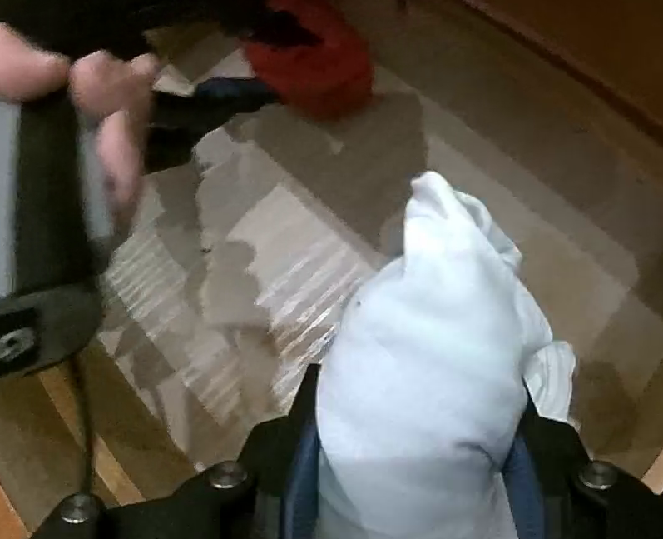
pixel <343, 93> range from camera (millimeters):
270
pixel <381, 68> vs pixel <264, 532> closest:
pixel <264, 532>
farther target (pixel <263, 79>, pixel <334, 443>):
pixel <263, 79>
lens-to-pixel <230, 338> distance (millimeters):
249
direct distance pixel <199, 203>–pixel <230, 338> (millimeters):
79
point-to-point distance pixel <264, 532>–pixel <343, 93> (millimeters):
241
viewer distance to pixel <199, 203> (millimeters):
278
